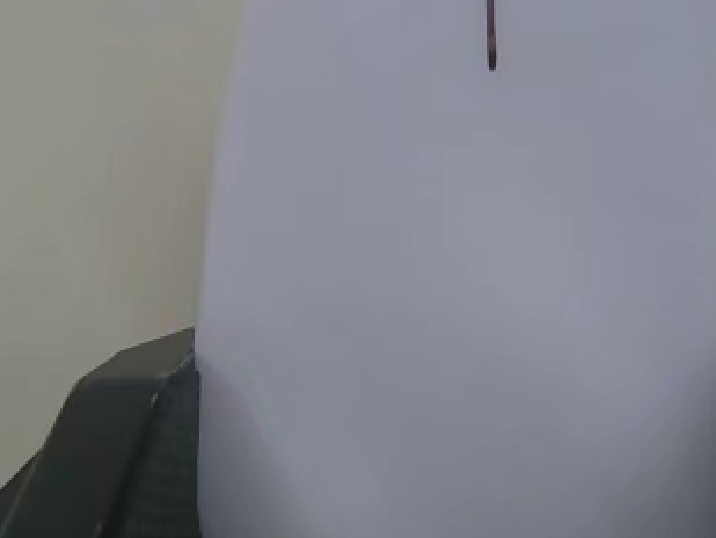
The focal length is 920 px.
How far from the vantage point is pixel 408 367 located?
0.081 meters

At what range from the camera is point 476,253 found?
0.083 meters

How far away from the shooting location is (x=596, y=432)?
0.255 ft

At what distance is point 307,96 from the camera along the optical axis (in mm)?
94

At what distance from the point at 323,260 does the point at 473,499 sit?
0.025 metres

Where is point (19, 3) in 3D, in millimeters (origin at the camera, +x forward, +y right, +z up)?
(253, -93, 73)

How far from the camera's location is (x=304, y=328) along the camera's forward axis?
8.4cm

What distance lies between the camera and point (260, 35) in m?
0.100

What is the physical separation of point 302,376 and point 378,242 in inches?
0.56

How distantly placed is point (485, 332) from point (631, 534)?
0.021 metres

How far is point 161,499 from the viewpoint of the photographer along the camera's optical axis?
72 millimetres

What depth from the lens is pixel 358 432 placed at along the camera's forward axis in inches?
3.16

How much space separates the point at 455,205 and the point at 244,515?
3.4 centimetres

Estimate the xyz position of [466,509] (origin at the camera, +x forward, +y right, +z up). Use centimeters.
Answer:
(7.8, 0.9, -2.1)

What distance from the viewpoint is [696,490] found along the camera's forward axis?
7.9 cm

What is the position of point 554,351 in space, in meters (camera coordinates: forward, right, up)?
(0.079, 0.017, -0.007)

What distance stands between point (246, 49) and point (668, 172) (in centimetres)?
4.6
